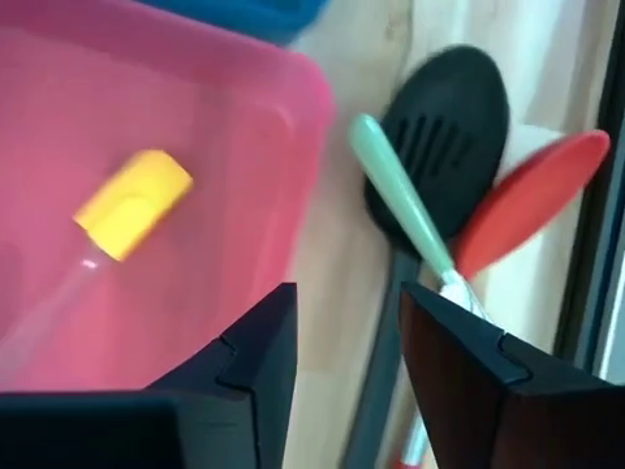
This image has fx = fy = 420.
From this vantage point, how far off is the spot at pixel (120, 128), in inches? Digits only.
8.9

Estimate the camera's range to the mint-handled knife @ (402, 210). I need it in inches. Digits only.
8.5

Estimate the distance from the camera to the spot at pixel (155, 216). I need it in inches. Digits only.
8.7

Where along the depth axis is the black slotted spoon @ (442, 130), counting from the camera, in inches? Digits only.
8.8

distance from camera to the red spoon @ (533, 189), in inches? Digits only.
8.5

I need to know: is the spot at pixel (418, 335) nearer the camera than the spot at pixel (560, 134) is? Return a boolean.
true

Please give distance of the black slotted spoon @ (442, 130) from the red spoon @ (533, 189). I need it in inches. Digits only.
2.2

